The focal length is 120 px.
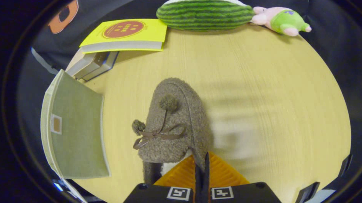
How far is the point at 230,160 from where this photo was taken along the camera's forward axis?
0.535ft

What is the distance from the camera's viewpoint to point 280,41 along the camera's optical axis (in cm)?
24.2

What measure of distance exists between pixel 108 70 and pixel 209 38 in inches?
14.63

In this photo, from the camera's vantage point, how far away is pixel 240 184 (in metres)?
0.07

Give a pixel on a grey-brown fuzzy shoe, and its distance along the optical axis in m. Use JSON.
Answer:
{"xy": [176, 125], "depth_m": 0.135}

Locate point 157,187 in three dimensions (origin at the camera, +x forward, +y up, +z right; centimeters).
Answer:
(6.5, -6.9, -2.0)

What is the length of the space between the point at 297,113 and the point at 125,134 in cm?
36.3

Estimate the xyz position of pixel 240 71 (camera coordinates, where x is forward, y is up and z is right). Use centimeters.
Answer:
(23.1, 7.4, 12.3)

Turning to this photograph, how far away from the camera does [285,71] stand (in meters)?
0.20

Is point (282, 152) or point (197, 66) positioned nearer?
point (282, 152)

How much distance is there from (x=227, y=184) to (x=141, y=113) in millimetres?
222

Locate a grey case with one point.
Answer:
(76,130)

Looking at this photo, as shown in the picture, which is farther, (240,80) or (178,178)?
(240,80)

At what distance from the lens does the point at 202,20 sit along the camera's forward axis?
256mm

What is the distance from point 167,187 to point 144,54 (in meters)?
0.39

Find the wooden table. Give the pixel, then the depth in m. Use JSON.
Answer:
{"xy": [266, 80], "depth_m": 0.205}

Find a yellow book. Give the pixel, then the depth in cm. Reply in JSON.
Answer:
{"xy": [126, 34], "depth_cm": 28.3}

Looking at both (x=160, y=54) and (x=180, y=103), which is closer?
(x=180, y=103)

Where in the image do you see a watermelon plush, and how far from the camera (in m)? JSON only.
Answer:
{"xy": [205, 13], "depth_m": 0.227}

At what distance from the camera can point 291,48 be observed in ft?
0.72

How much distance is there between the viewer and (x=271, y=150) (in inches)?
5.77

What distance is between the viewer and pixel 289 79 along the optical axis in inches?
7.39
